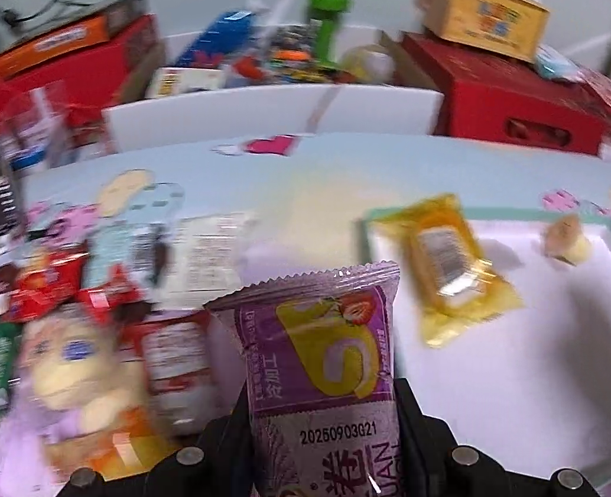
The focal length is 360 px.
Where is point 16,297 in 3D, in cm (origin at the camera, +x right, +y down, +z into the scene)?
(-21.1, 2.7, 20.1)

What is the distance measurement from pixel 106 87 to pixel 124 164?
0.689 feet

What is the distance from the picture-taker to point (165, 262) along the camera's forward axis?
0.253 meters

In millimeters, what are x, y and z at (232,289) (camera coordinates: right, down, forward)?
(-50, 27, 244)

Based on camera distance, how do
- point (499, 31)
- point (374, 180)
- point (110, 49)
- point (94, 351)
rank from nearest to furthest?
point (94, 351), point (374, 180), point (110, 49), point (499, 31)

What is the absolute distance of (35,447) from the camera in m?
0.168

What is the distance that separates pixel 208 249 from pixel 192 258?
13mm

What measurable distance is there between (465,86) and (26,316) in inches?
21.82

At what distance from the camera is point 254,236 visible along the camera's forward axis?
0.290m

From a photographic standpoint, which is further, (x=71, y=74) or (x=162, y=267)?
(x=71, y=74)

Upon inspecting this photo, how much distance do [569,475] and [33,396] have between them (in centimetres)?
26.0

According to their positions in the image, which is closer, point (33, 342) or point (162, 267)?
point (33, 342)

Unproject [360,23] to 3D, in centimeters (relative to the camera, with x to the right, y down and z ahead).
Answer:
(9.9, -44.2, 60.7)

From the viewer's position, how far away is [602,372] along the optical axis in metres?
0.207

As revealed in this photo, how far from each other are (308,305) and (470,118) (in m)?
0.477

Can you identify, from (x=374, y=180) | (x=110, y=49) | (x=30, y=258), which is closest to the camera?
(x=30, y=258)

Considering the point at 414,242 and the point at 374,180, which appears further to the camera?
the point at 374,180

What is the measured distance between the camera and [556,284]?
264 mm

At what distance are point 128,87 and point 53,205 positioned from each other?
0.720 ft

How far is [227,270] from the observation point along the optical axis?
9.83 inches

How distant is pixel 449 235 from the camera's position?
0.225 meters

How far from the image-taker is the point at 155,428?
5.75 inches

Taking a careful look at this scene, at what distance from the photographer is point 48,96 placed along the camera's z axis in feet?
1.418
